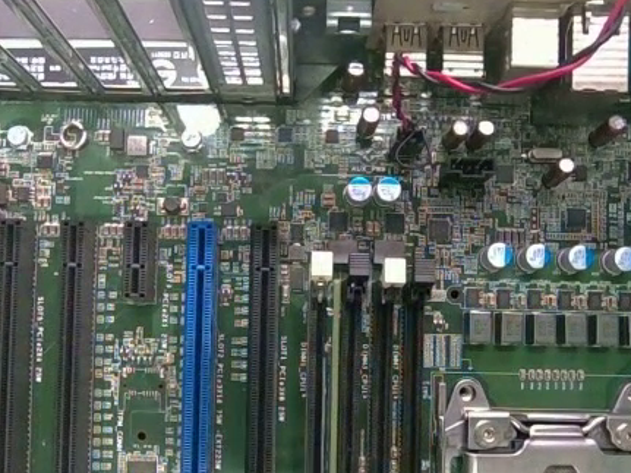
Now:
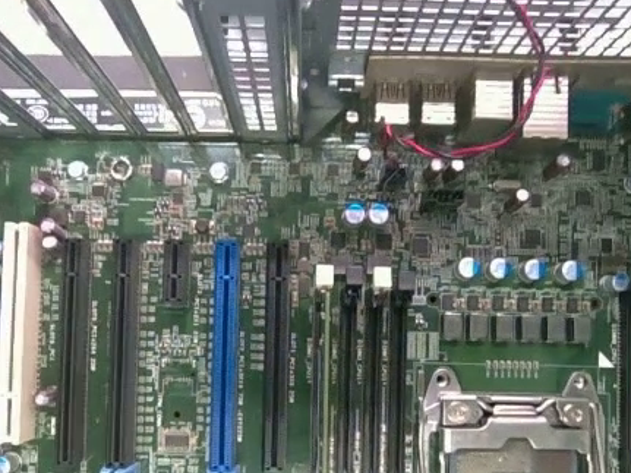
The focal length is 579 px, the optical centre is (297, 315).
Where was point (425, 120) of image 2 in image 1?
[446, 72]
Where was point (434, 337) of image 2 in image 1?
[456, 341]
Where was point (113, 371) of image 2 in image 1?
[61, 382]
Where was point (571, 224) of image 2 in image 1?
[623, 203]
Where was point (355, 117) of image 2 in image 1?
[359, 70]
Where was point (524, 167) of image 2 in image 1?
[566, 133]
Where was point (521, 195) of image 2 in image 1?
[565, 165]
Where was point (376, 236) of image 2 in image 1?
[386, 217]
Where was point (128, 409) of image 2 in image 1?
[79, 429]
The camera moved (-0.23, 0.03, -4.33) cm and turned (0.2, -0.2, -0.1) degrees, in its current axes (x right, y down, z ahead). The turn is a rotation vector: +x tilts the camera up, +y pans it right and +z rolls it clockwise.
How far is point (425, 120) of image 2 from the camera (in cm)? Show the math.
Same point in image 1: (446, 72)
Lens distortion: small
Without the rotation = (446, 72) rotated by (-0.2, 0.2, 0.1) degrees = (448, 74)
Disparity in y = 74 − 120 = -46 px
Pixels from centre = 74 − 315 = -241 px
Depth = (focal length × move down − pixels from centre × move ahead) ÷ disparity = (579 × 0.03 − (-241) × (-4.33)) ÷ (-46) = (17.37 − 1043.53) ÷ (-46) = -1026.16 ÷ (-46) = 22.3 cm
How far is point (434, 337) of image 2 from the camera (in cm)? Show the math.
Same point in image 1: (456, 341)
Lens distortion: small
Without the rotation = (456, 341) rotated by (-0.2, 0.2, 0.1) degrees = (458, 343)
Disparity in x = 458 − 434 = 24 px
Pixels from centre = 458 − 297 = 161 px
Depth = (focal length × move right − pixels from centre × move ahead) ÷ disparity = (579 × (-0.23) − 161 × (-4.33)) ÷ 24 = (-133.17 − (-697.13)) ÷ 24 = 563.96 ÷ 24 = 23.5 cm
